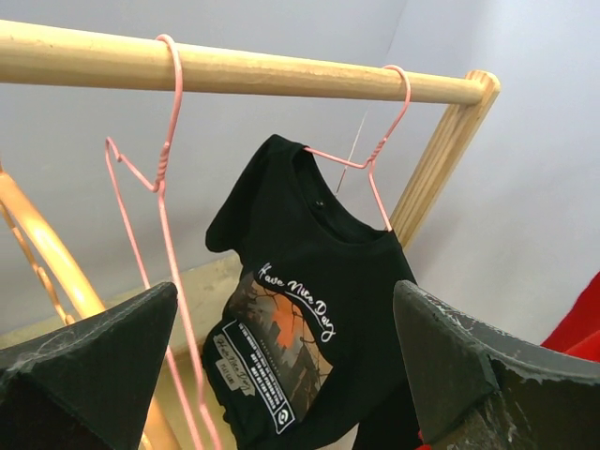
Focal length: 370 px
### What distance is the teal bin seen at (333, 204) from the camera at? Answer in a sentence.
I don't see a teal bin.

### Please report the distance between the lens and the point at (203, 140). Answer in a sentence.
The range from the camera to the point at (203, 140) is 26.4 inches.

